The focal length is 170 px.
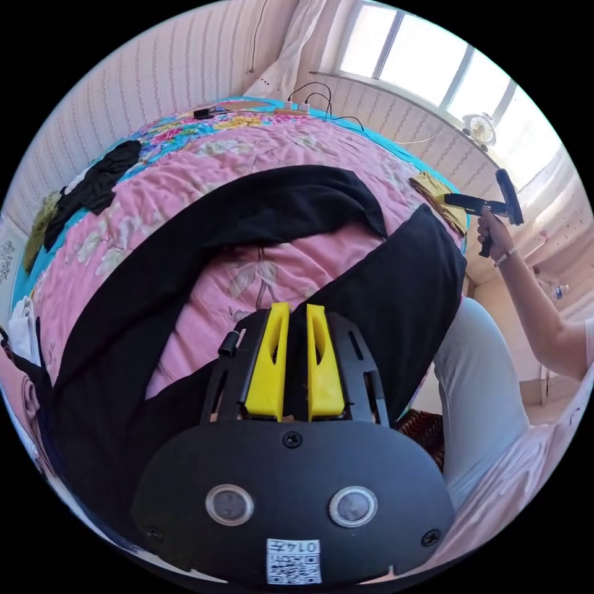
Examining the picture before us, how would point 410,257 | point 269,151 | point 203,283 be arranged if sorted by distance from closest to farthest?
point 203,283 < point 410,257 < point 269,151

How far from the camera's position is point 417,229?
0.312 metres

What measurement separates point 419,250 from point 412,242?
2.3cm

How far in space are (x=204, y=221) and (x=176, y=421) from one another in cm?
29.5

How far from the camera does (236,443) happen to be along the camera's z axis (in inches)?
1.71

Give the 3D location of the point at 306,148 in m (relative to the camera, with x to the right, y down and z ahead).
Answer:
(0.025, -0.467, 0.401)

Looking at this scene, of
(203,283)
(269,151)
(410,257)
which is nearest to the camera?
(203,283)

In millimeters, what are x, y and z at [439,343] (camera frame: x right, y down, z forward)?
(284, 79, 278)

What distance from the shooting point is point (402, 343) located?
0.232 meters

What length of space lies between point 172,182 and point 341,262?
1.377 feet

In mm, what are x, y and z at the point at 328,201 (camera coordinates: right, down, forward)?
(55, -186, 283)

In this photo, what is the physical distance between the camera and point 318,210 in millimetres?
277

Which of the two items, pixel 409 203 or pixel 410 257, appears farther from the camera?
pixel 409 203

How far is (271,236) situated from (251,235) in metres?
0.030

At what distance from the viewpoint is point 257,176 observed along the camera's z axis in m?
0.272

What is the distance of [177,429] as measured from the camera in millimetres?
150

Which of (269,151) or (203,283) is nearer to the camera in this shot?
(203,283)

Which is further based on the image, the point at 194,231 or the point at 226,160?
the point at 226,160

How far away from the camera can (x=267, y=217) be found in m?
0.258

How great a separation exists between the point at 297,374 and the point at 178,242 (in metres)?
0.262

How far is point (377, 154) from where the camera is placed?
49.3 cm

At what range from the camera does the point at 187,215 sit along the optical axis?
24.0 centimetres

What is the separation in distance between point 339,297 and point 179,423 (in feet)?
0.878
